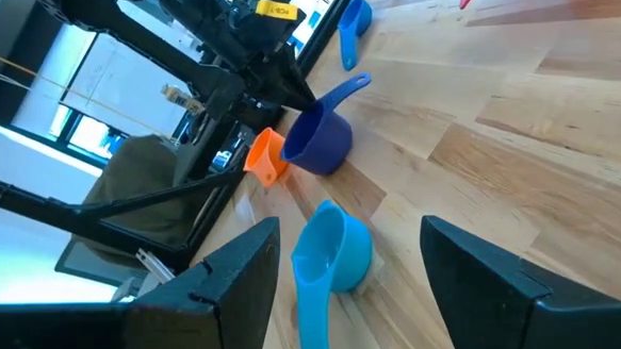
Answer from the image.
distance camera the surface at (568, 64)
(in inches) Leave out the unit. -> 8.7
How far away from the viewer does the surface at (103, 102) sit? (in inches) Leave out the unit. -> 101.4
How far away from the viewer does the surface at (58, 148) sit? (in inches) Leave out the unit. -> 105.0
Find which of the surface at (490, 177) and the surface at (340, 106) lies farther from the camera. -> surface at (340, 106)
